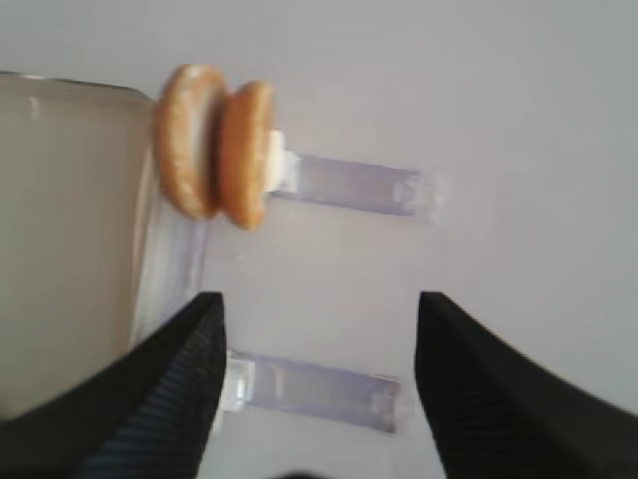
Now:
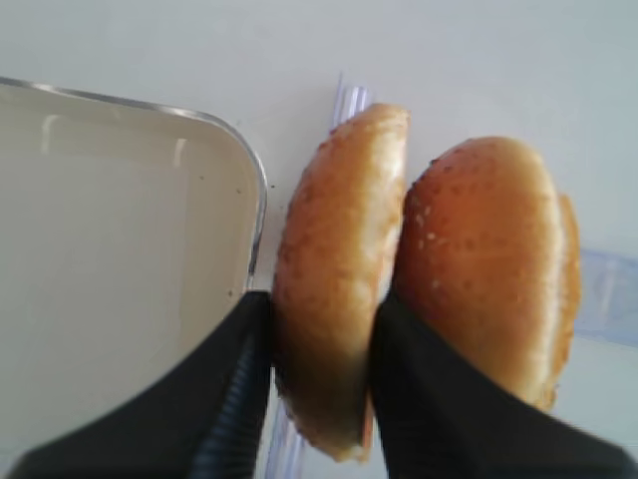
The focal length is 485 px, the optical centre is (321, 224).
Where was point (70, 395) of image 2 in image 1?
[50, 261]
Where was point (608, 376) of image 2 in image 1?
[359, 228]
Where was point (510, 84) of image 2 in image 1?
[299, 76]
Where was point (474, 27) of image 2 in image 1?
[279, 48]
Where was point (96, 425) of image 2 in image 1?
on the gripper
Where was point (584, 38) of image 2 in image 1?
[334, 53]
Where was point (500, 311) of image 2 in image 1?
[238, 129]
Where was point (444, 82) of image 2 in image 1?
[265, 75]
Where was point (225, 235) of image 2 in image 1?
[147, 161]
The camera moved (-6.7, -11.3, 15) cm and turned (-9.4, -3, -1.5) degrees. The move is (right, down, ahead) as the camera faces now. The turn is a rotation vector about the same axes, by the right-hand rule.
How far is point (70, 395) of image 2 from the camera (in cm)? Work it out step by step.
Match in image 1: (50, 261)
Lens distortion: small
With the camera's turn undone = (50, 261) rotated by (9.4, 3, 1.5) degrees = (82, 175)
Disparity in y = 175 - 395 = -220 px
Pixels from centre = 175 - 224 = -49 px
Depth = (focal length * move down - pixels from centre * move ahead) / disparity = (485 * (-11.3) - (-49) * 15) / (-220) = (-5480.5 - (-735)) / (-220) = -4745.5 / (-220) = 21.6 cm
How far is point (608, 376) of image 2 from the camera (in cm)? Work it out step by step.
Match in image 1: (359, 228)
Lens distortion: small
With the camera's turn undone = (359, 228) rotated by (9.4, 3, 1.5) degrees = (386, 149)
Disparity in y = 149 - 376 = -227 px
Pixels from centre = 149 - 224 = -75 px
Depth = (focal length * move down - pixels from centre * move ahead) / disparity = (485 * (-11.3) - (-75) * 15) / (-227) = (-5480.5 - (-1125)) / (-227) = -4355.5 / (-227) = 19.2 cm
